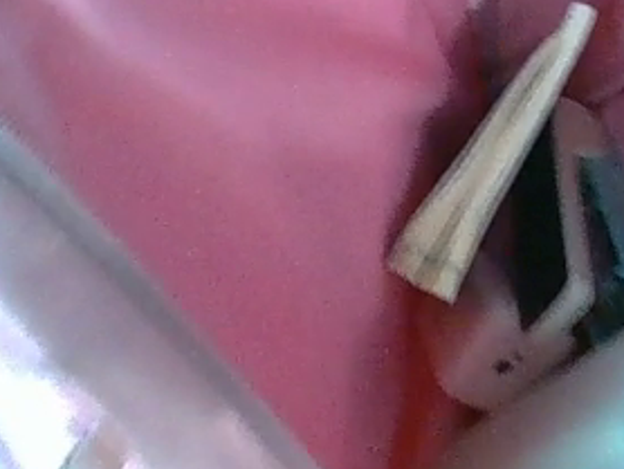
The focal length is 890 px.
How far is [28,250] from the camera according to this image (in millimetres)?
172

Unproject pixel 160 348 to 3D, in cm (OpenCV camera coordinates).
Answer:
(-2.8, 2.1, 17.3)

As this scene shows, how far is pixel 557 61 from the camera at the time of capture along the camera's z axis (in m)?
0.263

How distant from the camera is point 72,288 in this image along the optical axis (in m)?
0.172

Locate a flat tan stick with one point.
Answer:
(490, 158)

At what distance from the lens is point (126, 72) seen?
0.224 meters

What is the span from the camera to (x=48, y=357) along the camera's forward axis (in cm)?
16.8

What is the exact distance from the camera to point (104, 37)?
22.1cm

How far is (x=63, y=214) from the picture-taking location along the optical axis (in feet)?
0.572

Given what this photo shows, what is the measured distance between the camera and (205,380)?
175 mm
